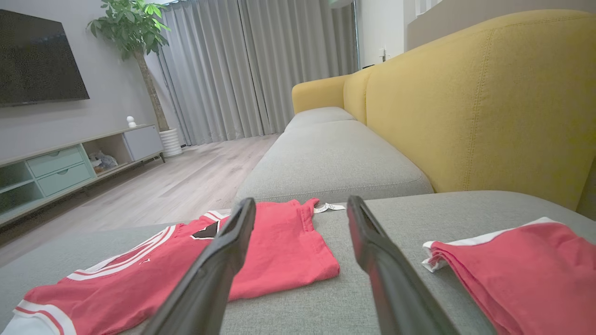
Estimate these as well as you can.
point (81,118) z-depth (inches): 86.7
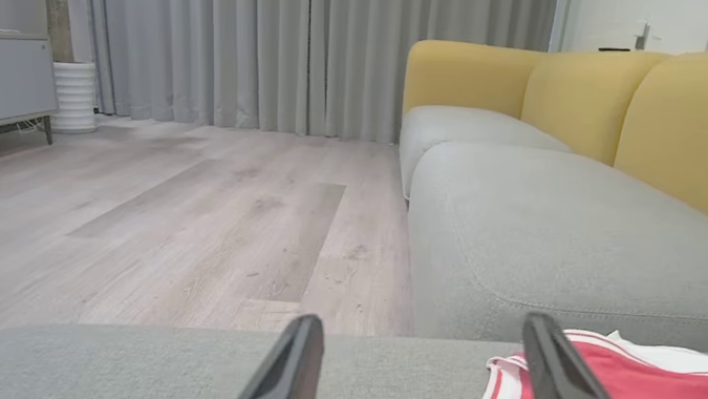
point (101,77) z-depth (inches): 143.1
